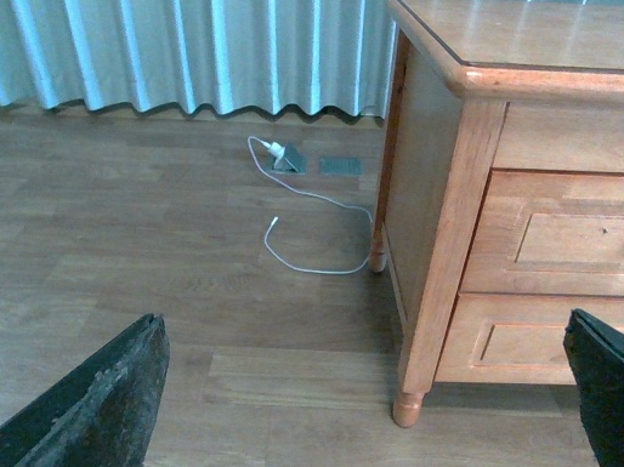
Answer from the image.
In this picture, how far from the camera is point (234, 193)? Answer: 1.26 meters.
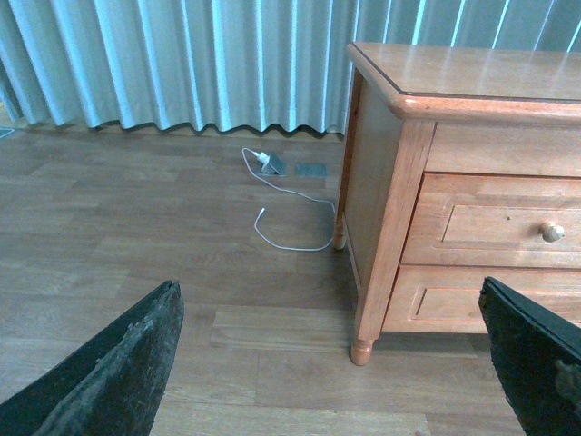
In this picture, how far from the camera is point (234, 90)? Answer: 1.61 meters.
